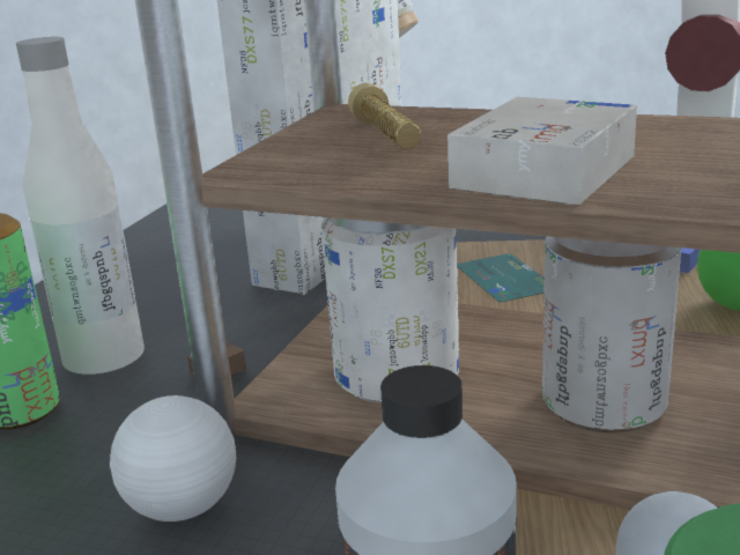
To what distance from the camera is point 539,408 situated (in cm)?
55.0

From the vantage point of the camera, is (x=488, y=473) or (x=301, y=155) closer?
(x=488, y=473)

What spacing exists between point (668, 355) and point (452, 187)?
16.3 centimetres

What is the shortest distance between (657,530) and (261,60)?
452 mm

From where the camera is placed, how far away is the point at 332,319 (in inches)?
22.17

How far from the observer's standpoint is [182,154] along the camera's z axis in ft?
1.600

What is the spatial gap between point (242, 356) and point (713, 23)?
55.3 cm

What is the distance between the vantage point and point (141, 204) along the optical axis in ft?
9.144

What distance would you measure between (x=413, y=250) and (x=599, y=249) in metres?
0.103

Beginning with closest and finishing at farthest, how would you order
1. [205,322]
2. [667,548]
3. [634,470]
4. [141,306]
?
[667,548]
[634,470]
[205,322]
[141,306]

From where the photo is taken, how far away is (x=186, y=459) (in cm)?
46.1

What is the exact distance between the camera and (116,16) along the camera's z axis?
8.416ft

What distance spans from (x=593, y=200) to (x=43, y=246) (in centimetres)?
37.7

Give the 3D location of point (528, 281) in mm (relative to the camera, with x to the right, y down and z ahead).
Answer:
(132, 3, 749)

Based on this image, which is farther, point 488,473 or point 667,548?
point 488,473

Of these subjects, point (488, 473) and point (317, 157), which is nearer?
point (488, 473)

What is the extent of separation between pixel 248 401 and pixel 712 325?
0.342 metres

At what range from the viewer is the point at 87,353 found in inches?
25.41

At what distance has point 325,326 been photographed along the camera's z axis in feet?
2.195

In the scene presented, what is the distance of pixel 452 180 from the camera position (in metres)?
0.466

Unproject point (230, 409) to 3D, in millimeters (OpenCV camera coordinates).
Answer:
(-86, 82, 558)

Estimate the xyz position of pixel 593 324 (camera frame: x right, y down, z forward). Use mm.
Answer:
(122, 26, 494)

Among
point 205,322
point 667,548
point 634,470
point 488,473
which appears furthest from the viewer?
point 205,322
